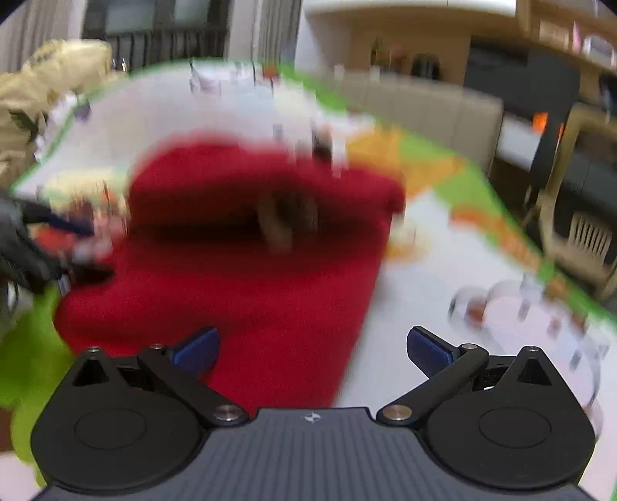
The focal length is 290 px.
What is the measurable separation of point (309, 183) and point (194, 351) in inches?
5.08

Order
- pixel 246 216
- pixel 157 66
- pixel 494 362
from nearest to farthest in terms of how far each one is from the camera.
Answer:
pixel 494 362, pixel 246 216, pixel 157 66

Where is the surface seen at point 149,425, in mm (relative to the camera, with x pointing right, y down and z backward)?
(-33, 33, -44)

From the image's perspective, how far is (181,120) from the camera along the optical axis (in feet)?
1.627

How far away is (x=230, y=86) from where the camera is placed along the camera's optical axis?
54.9 cm

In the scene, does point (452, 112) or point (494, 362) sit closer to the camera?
point (494, 362)

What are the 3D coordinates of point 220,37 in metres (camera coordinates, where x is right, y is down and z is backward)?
(-0.835, -2.028, -1.926)

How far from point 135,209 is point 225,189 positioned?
7.2cm

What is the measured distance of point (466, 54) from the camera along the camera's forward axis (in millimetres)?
1258

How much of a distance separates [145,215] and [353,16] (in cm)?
223.7

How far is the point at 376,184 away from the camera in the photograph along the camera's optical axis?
8.85 inches

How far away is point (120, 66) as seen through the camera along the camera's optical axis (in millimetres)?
1548

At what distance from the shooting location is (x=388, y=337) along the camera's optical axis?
21.9cm

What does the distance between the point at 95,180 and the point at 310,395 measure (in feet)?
1.649

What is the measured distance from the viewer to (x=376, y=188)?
21.8cm

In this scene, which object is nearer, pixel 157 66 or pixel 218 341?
pixel 218 341

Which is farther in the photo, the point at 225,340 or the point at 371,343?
the point at 371,343

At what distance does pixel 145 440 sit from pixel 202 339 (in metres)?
0.072

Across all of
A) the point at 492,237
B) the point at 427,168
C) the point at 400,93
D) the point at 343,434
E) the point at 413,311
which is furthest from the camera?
the point at 400,93

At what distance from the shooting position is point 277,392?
12.9 cm

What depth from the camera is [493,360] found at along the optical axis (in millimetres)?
79

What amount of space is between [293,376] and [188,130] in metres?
0.545

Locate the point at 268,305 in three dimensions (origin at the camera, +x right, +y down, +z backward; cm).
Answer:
(-2.5, 2.4, -15.8)
